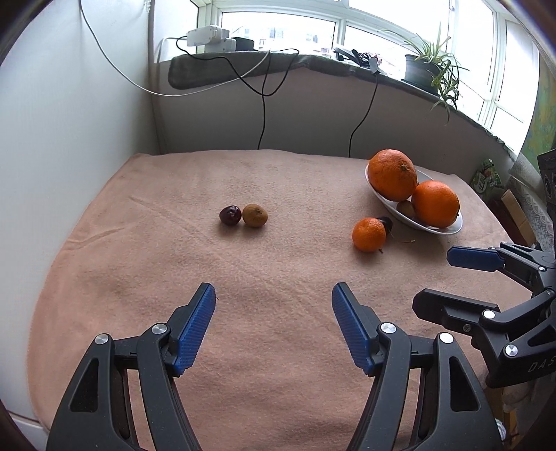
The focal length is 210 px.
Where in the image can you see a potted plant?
(427, 66)

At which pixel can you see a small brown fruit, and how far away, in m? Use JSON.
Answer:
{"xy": [254, 215], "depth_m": 0.223}

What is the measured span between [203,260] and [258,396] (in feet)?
0.431

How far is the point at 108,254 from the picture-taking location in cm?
18.3

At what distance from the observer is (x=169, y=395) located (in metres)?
0.042

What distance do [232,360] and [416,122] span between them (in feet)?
2.257

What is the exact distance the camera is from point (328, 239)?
0.228m

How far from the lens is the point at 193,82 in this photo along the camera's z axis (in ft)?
1.203

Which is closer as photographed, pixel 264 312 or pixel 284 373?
pixel 284 373

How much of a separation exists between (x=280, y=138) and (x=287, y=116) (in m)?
0.057

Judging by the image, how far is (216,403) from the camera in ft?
0.351

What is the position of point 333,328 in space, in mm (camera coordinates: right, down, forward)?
(48, 79, 155)

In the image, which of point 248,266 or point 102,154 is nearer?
point 248,266

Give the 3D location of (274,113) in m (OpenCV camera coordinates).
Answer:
(0.002, -0.269, 0.440)

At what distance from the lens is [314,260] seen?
8.16 inches

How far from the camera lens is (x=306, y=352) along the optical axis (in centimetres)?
14.0

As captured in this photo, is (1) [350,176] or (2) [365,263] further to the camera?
(1) [350,176]

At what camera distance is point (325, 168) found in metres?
0.339

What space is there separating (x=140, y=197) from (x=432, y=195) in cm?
39.4
